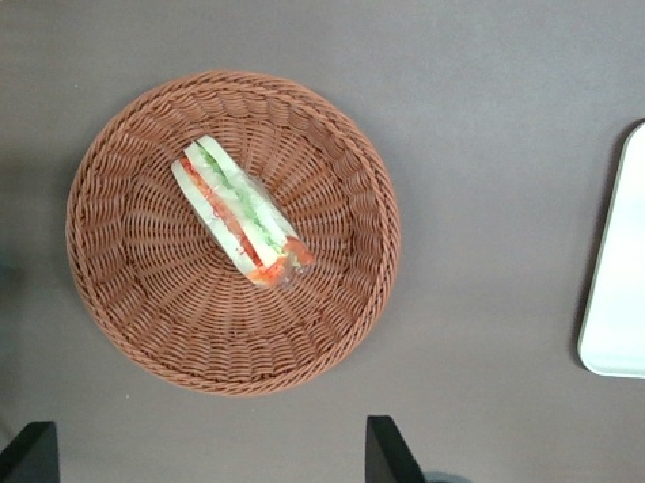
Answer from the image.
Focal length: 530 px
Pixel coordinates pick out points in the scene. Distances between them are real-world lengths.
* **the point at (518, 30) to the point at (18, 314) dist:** 21.8 inches.
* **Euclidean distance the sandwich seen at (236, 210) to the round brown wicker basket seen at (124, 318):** 6.6 inches.
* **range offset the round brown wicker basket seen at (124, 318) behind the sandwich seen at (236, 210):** 2.8 inches.
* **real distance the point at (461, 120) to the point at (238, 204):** 9.1 inches.
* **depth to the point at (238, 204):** 16.2 inches.
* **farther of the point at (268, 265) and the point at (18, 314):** The point at (18, 314).
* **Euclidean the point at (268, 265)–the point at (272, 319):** 5.7 inches.
